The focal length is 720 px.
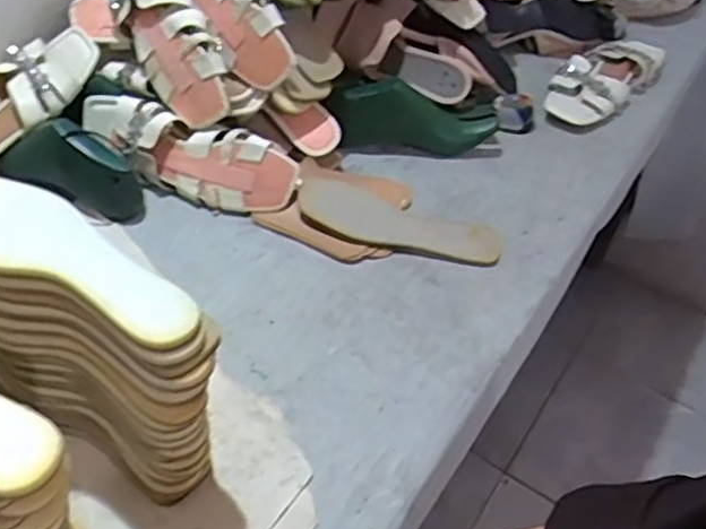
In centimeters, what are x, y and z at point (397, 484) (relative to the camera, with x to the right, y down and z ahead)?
(4.0, 19.6, 64.5)

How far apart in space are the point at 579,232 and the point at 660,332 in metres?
0.91

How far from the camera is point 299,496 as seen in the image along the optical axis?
0.63 metres

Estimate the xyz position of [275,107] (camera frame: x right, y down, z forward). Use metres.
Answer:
(-0.095, -0.191, 0.880)

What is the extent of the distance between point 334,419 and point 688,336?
4.126 feet

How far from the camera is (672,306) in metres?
1.68

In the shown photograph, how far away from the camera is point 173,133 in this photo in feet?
2.82

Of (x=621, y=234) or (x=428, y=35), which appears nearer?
(x=428, y=35)

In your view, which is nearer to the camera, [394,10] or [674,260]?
[394,10]

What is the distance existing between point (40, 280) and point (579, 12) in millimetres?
847

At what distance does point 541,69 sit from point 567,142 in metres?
0.22

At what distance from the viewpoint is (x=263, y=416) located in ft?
2.21

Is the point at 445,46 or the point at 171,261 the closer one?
the point at 171,261

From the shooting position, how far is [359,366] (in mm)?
739

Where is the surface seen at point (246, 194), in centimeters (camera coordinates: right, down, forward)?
(-12.8, -8.3, 86.2)

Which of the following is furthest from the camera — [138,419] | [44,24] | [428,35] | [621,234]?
[621,234]

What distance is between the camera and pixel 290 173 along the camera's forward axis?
85.1 centimetres

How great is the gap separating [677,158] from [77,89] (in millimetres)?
1039

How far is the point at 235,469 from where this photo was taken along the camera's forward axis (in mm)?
644

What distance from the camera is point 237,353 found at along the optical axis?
737mm

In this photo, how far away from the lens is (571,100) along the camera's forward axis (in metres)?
0.99

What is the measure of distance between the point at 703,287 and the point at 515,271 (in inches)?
38.95

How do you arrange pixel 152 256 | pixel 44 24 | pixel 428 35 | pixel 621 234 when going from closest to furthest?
pixel 152 256
pixel 44 24
pixel 428 35
pixel 621 234
